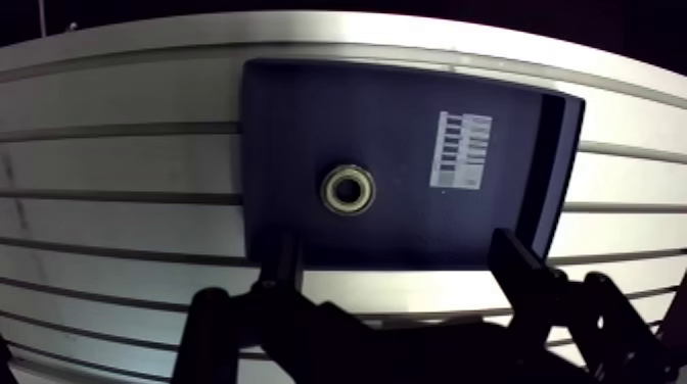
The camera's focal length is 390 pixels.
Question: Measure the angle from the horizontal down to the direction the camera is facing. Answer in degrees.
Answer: 68

